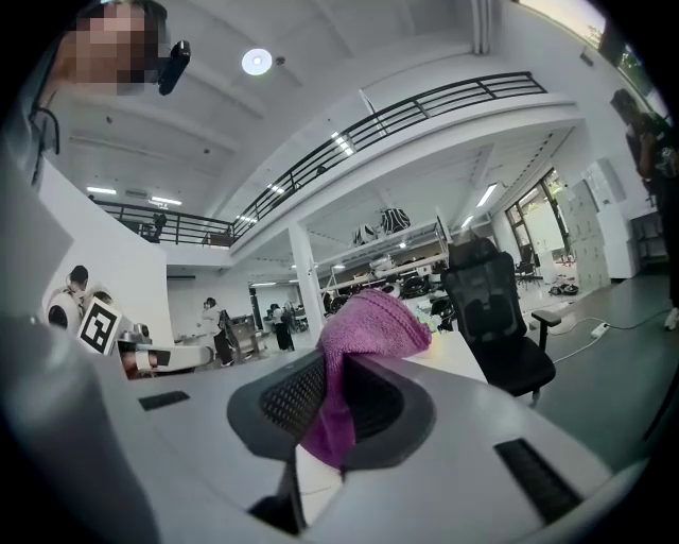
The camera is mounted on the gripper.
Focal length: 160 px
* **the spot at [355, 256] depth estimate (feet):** 8.8
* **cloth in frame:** yes
